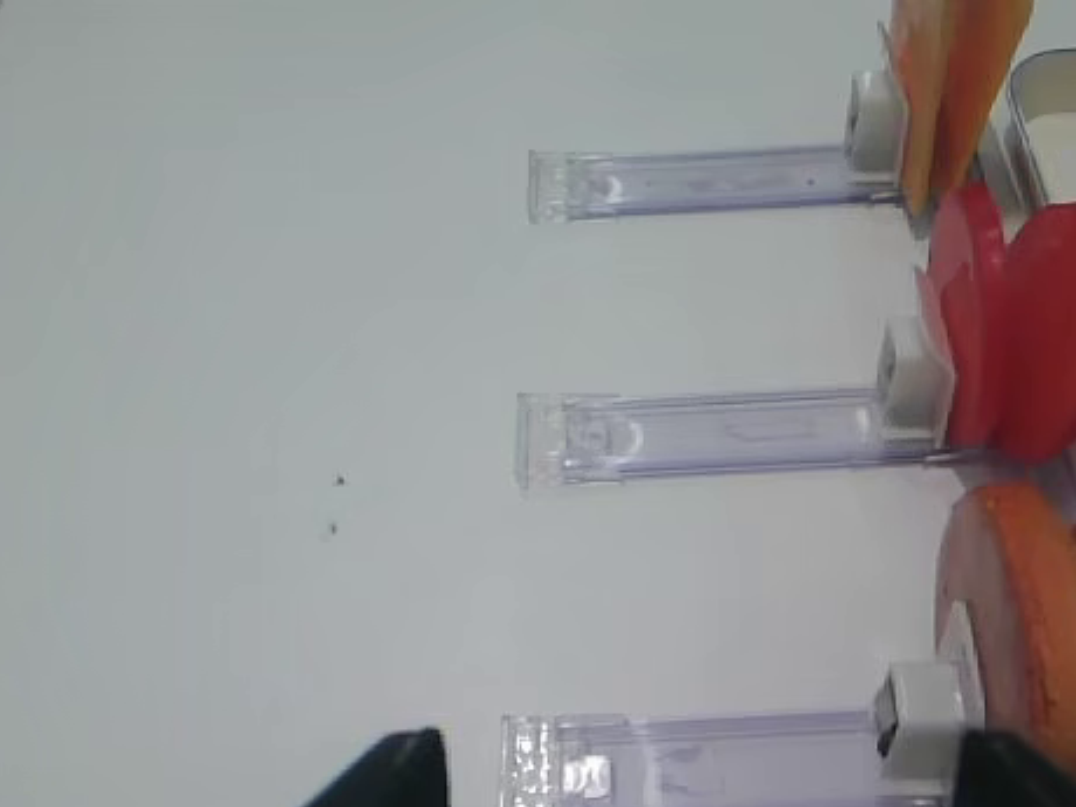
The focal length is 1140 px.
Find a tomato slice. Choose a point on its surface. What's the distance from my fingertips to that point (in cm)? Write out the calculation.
Where the fingertips would meet: pixel (699, 772), depth ≈ 12.1 cm
Tomato slice: pixel (1070, 258), depth ≈ 35.2 cm
Forward = object depth - fingertip depth = 35.2 - 12.1 = 23.1 cm
Right of the fingertips ≈ 11.5 cm
Down from the fingertips ≈ -10.5 cm
Total distance = √(forward² + right² + down²) = √(23.1² + 11.5² + (-10.5)²) = 27.9 cm
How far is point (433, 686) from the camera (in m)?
0.354
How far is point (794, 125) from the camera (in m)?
0.506
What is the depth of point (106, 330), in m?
0.449
